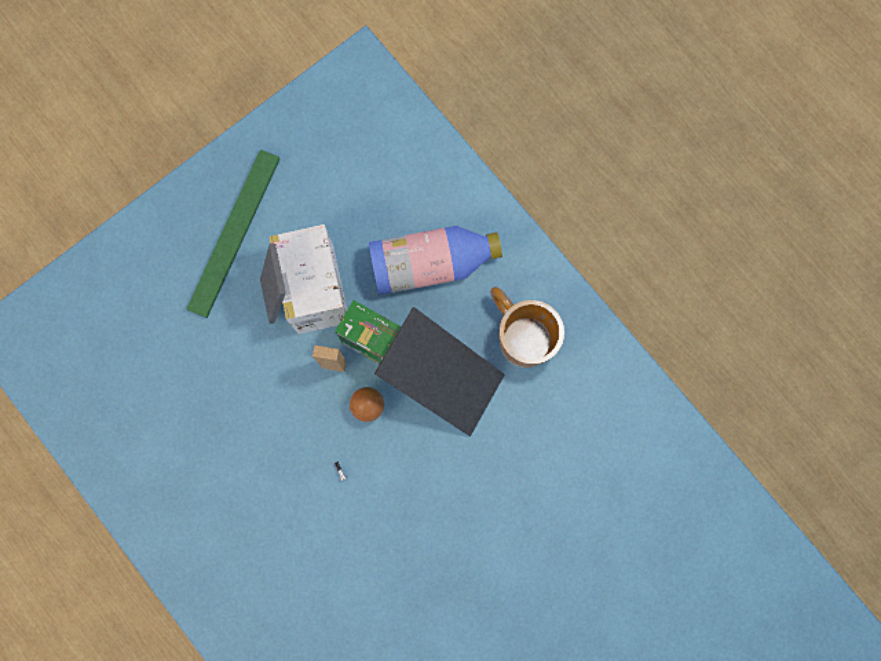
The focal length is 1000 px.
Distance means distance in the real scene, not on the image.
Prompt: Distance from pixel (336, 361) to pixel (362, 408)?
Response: Approximately 7.3 cm

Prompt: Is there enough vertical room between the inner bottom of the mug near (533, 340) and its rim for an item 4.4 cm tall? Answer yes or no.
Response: Yes

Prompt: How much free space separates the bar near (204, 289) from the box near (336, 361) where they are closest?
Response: Approximately 14.6 cm

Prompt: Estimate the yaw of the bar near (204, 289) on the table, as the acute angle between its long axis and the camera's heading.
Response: Approximately 22°

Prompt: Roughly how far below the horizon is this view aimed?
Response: Approximately 80°

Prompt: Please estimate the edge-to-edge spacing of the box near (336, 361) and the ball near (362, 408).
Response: Approximately 2.8 cm

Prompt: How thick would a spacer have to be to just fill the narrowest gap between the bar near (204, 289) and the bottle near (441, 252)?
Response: Approximately 14.6 cm

